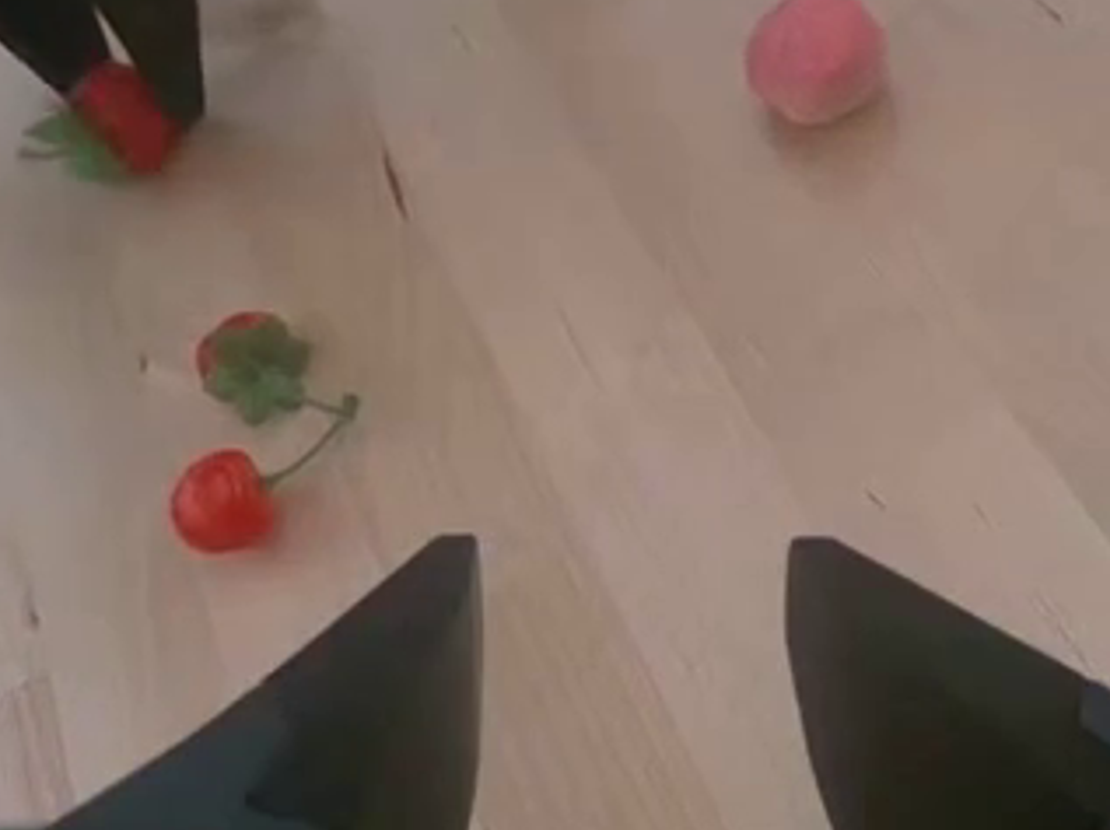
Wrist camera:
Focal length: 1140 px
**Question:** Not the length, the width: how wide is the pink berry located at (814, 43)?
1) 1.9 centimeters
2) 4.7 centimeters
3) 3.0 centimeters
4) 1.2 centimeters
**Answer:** 3

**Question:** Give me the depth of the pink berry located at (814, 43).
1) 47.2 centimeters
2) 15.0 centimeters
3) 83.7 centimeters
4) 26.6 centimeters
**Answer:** 4

